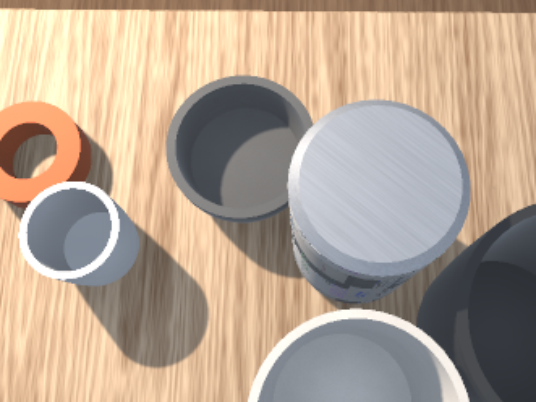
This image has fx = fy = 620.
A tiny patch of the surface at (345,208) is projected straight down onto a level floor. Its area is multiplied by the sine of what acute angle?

90 deg

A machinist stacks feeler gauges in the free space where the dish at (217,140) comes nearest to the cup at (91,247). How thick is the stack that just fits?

30 mm

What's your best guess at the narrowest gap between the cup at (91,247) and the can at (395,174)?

81 mm

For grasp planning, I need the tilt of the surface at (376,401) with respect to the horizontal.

0 deg

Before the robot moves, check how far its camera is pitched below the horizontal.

76 deg

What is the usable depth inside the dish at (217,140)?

25 mm

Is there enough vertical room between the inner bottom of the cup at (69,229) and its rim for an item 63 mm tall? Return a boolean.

false

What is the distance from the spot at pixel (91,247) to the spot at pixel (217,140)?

89 mm

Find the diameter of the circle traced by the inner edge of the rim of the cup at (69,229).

40 mm

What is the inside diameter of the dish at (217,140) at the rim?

67 mm

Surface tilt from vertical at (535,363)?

90 deg

